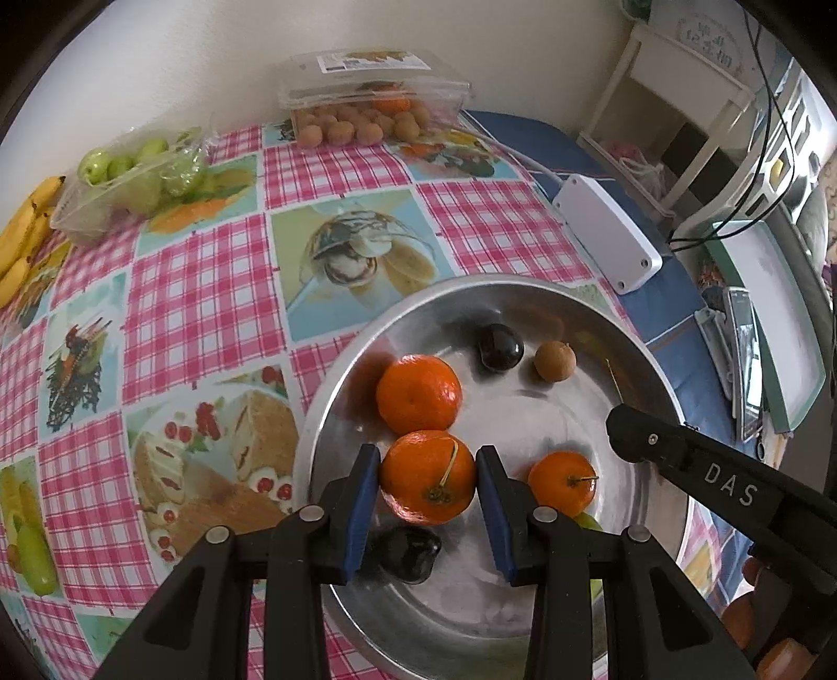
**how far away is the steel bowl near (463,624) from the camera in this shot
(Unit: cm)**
12.6

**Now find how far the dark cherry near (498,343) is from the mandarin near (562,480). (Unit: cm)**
8.0

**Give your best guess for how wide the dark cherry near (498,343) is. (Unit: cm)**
2.5

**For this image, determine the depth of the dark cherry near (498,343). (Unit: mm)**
171

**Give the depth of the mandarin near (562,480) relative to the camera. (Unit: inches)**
5.4

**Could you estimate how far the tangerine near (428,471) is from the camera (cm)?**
10.6

